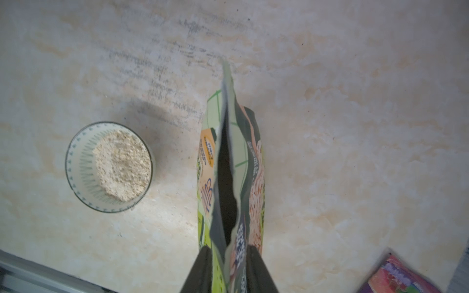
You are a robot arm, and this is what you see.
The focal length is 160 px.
forward reach from the gripper tips to the oats near [122, 164]: 5.5 inches
gap fingertips the breakfast bowl near [76, 162]: 9.9 inches
end effector lateral offset to the oats near [122, 164]: left 6.2 inches
